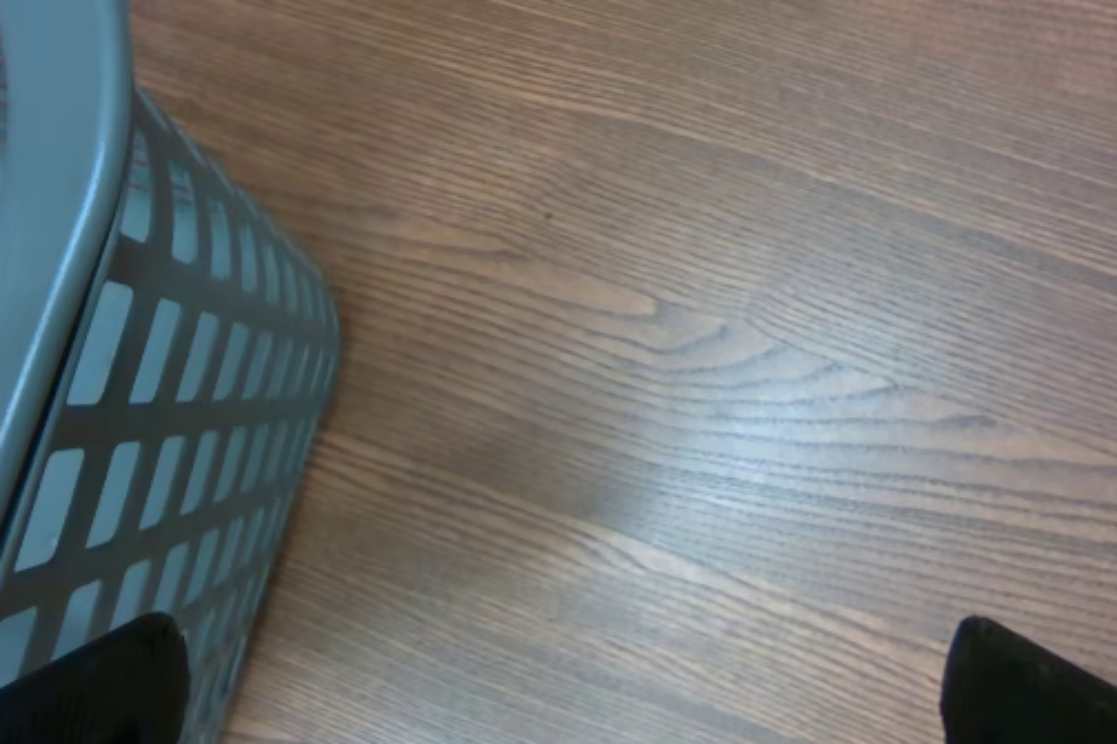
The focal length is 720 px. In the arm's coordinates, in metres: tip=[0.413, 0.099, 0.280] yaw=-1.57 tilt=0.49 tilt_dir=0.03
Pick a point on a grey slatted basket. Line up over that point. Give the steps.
Grey slatted basket: at (156, 358)
Where the gripper would land: (563, 486)
Error right in the picture ≈ -0.102 m
Error up in the picture ≈ 0.047 m
Picture right, in the arm's axes = (cos(yaw), sin(yaw)) = (cos(-1.57), sin(-1.57)) = (0.001, -1.000)
Picture up, in the arm's axes = (-sin(yaw), cos(yaw)) = (1.000, 0.001)
Move = error right × picture right + error up × picture up = -0.102 × (0.001, -1.000) + 0.047 × (1.000, 0.001) = (0.047, 0.102) m
Goal = tip + move = (0.413, 0.099) + (0.047, 0.102) = (0.460, 0.201) m
Distance to move = √(0.047² + 0.102²) = 0.112 m
Lined up already (within 0.02 m)? 0.112 ≥ 0.02, so no
